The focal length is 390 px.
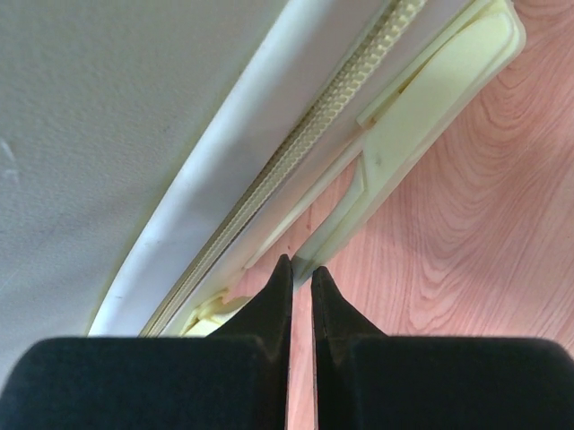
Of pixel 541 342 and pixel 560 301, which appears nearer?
pixel 541 342

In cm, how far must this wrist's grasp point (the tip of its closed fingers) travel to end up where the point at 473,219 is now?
8.6

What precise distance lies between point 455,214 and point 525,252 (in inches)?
1.37

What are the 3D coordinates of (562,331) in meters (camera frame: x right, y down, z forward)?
(0.126, 0.054, 0.167)

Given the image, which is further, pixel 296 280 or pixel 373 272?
pixel 373 272

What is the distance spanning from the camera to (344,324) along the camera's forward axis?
3.44 inches

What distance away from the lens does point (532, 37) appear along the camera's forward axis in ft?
0.463

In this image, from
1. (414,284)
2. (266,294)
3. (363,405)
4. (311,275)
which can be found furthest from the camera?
(414,284)

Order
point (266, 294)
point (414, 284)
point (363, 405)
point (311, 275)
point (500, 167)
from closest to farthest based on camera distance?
point (363, 405)
point (266, 294)
point (311, 275)
point (500, 167)
point (414, 284)

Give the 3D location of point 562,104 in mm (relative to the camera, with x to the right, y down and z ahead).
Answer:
(106, -43, 141)

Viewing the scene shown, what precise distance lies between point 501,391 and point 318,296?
0.256 ft

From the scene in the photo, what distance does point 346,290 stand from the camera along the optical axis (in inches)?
9.54

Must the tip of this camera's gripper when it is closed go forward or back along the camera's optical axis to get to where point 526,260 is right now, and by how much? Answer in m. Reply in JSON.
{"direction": "forward", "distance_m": 0.019}

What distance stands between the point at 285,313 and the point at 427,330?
149mm

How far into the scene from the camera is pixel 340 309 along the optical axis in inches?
3.85

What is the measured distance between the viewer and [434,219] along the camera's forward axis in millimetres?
190

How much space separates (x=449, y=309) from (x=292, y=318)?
14.2 centimetres

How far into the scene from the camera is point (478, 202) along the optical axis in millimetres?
174

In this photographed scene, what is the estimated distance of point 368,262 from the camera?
225mm

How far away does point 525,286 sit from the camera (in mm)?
172

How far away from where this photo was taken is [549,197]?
0.506 feet

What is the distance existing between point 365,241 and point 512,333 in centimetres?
8.8

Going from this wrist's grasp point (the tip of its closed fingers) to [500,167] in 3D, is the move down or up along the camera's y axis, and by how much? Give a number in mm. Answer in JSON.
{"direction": "up", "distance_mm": 41}

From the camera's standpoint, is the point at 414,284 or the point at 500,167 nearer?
the point at 500,167

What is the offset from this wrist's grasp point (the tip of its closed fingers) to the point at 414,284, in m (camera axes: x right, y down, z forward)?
(0.061, 0.018, 0.060)

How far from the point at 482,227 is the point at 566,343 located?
0.214ft

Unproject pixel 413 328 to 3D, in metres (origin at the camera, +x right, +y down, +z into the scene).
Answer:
(0.074, 0.066, 0.219)
